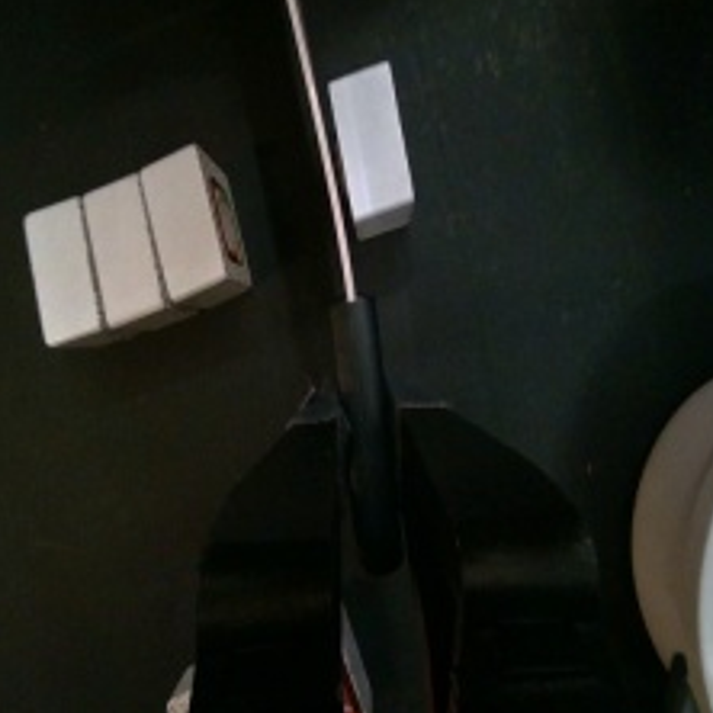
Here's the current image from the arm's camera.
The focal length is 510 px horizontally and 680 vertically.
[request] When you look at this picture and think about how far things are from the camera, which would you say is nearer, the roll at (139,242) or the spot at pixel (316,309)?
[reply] The roll at (139,242)
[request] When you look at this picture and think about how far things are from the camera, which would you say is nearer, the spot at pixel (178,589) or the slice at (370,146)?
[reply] The slice at (370,146)
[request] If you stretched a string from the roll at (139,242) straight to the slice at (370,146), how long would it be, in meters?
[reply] 0.081 meters
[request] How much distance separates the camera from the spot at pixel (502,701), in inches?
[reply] 2.7 inches
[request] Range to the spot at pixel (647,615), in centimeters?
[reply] 18.5 centimeters
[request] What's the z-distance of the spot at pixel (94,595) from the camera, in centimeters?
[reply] 20.4 centimeters
